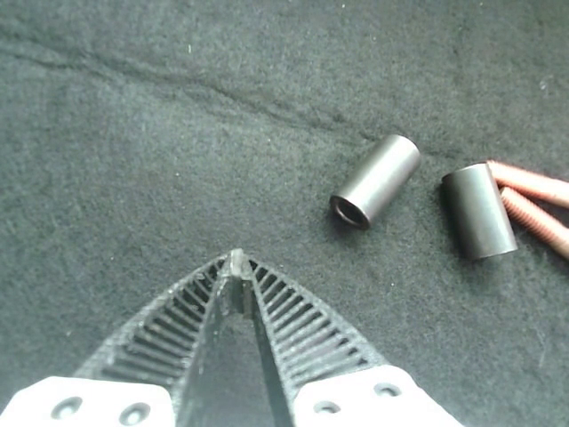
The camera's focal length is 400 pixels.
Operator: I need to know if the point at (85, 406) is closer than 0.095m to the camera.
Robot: yes
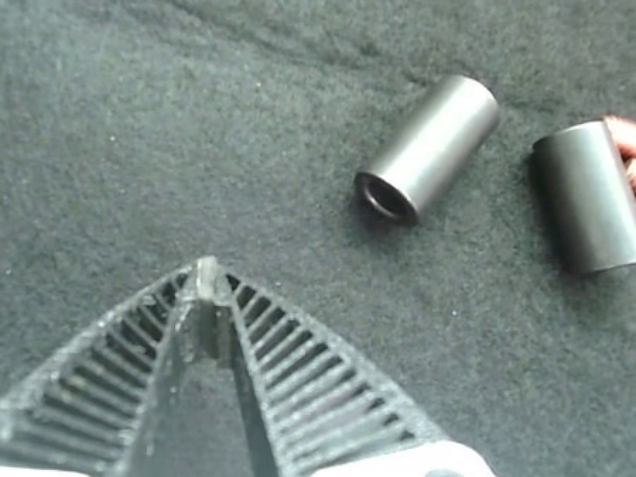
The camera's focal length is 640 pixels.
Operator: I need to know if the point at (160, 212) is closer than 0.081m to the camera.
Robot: no
